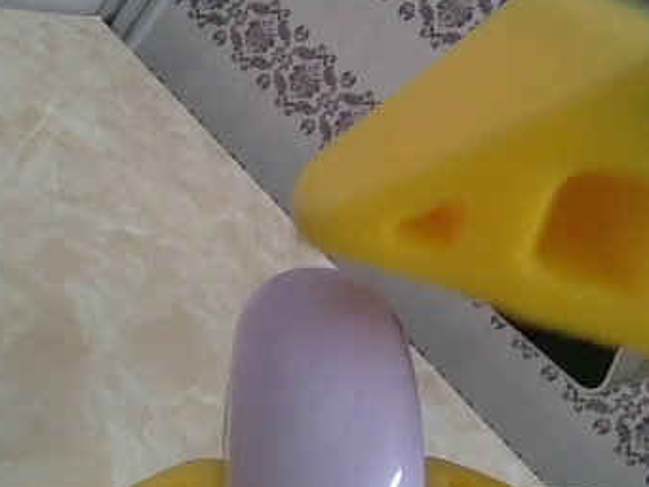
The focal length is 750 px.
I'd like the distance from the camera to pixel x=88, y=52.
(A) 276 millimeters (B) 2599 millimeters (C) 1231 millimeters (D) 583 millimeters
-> (D) 583 millimeters
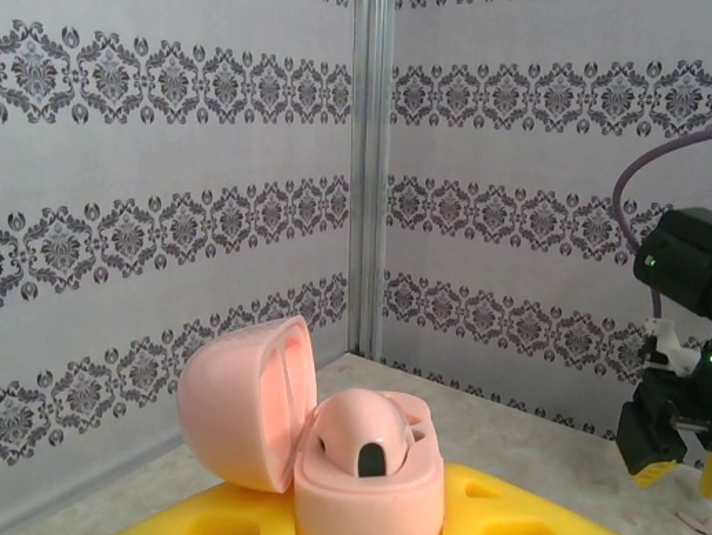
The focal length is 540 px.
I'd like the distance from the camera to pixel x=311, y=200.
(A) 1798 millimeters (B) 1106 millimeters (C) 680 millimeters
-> (C) 680 millimeters
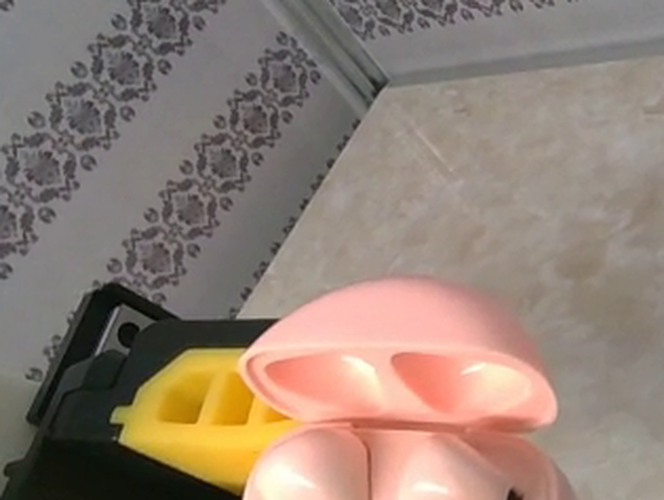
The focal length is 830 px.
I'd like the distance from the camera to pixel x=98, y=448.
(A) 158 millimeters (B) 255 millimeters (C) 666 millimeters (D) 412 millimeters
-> (A) 158 millimeters
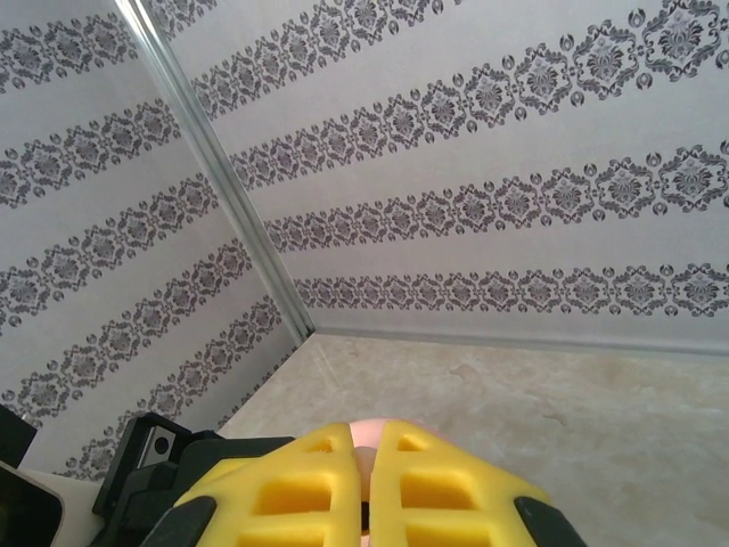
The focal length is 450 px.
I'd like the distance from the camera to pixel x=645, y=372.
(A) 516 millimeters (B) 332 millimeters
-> (A) 516 millimeters
